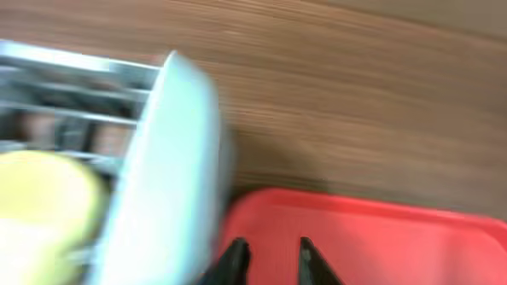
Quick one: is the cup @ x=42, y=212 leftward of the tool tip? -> Yep.
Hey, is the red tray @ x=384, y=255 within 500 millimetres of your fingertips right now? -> Yep.
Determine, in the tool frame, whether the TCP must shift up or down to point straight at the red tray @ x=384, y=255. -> Down.
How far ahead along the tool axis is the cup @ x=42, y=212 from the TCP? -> 39 millimetres.
